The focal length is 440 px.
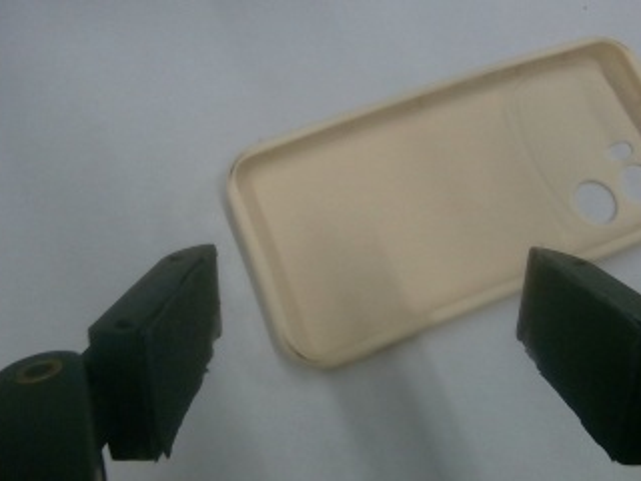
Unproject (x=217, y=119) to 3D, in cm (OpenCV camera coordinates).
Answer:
(-4.0, -4.7, 17.0)

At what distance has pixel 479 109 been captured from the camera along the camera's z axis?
0.570ft

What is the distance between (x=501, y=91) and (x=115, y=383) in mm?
174

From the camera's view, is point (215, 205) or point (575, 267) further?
point (215, 205)

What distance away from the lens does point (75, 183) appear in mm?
162

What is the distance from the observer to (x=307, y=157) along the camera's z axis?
0.548 feet

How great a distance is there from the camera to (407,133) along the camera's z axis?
17.0 cm

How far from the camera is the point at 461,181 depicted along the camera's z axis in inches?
6.52

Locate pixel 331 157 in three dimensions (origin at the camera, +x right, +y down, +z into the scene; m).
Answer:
(0.004, -0.032, 0.167)

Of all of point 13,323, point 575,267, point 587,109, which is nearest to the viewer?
point 575,267

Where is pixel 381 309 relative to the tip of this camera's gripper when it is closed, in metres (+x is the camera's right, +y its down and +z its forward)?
(0.010, 0.018, 0.041)

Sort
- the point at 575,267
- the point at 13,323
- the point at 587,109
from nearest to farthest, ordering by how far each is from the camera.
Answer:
the point at 575,267 < the point at 13,323 < the point at 587,109

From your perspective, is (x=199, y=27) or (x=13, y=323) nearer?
(x=13, y=323)

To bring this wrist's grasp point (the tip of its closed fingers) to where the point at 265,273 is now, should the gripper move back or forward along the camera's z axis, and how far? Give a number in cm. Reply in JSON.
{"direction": "forward", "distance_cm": 4.3}

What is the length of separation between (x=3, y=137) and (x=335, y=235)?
0.429 ft

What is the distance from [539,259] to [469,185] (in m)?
0.083

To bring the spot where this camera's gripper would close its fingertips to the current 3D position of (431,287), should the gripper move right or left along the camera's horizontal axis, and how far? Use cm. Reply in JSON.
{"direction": "right", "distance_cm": 2.9}

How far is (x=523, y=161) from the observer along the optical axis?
0.168m

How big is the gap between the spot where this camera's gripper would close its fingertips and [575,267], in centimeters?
4.8

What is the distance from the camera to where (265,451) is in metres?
0.140

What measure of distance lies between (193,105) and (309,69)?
0.049 meters

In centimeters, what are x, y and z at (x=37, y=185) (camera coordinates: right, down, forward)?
(-10.4, -2.0, 16.1)

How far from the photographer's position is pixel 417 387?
0.146m

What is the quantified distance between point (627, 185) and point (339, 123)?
116 mm

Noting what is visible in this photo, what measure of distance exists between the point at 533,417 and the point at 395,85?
133mm

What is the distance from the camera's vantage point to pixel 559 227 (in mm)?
162

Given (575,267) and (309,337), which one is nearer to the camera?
(575,267)
